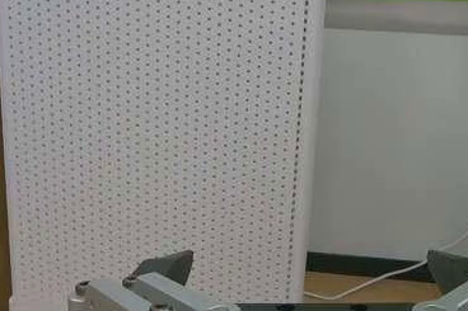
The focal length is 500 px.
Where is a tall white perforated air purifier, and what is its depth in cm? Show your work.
Location: (158, 62)
Endpoints: (1, 88), (317, 88)
Size in pixels = 317 - 1 = 316 px
True size ≈ 54.4 cm
Depth = focal length * true size / size in pixels = 500 * 54.4 / 316 = 86.1 cm
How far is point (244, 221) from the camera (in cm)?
87.8
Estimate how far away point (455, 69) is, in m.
1.30
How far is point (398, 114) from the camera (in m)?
1.34
